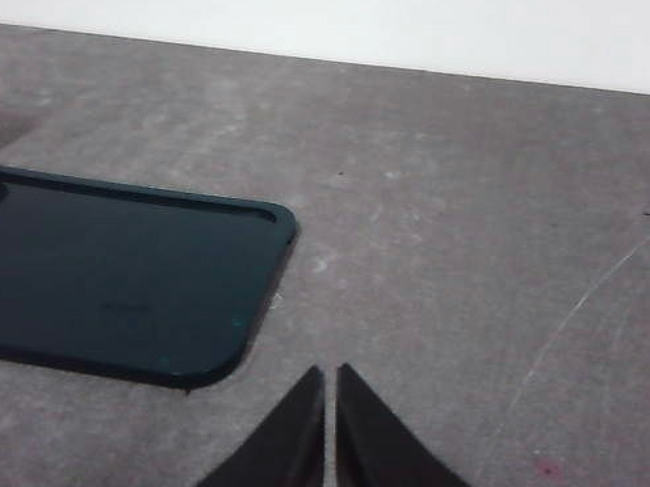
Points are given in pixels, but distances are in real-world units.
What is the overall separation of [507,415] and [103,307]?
0.207m

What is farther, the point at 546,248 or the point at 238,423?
the point at 546,248

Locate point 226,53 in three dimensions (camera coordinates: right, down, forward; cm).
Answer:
(-11.9, -23.1, 71.9)

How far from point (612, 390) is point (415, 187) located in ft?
0.705

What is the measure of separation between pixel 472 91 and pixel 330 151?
23.3cm

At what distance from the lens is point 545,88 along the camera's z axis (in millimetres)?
665

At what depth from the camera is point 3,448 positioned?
0.790ft

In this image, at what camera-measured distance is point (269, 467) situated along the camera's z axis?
82 mm

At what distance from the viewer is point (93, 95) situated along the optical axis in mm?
576

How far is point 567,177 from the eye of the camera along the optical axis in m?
0.478

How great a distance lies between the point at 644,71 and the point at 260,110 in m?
0.427

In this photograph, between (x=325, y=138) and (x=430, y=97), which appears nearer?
(x=325, y=138)

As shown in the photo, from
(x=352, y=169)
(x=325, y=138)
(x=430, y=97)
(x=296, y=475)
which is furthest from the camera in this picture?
(x=430, y=97)

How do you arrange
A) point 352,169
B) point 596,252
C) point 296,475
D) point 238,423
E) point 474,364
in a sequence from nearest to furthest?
1. point 296,475
2. point 238,423
3. point 474,364
4. point 596,252
5. point 352,169

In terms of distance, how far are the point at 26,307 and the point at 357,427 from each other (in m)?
0.265

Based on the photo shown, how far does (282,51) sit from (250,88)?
0.127 metres

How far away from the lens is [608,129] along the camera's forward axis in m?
0.573

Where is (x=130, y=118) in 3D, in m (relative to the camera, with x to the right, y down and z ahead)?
(-0.174, -0.112, 0.533)

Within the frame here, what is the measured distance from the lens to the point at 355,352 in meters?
0.298

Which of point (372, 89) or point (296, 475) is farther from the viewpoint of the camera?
point (372, 89)

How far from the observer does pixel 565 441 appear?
0.259 metres

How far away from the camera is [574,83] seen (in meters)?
0.674

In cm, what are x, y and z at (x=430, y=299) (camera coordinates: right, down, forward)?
(6.0, 3.2, 33.7)
